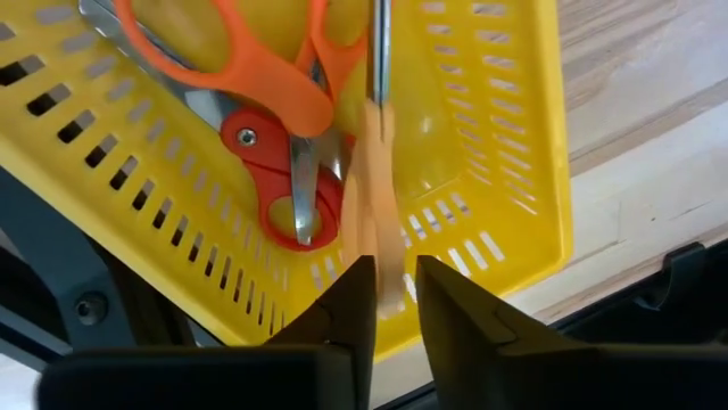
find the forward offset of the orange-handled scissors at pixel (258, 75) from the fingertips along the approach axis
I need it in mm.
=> Approx. 28 millimetres.
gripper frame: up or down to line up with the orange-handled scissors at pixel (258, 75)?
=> The gripper should go up.
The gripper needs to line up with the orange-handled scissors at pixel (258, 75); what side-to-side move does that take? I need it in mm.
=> That's 45 millimetres to the left.
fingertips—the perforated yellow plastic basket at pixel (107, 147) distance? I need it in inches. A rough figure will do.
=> 3 inches from the fingertips.
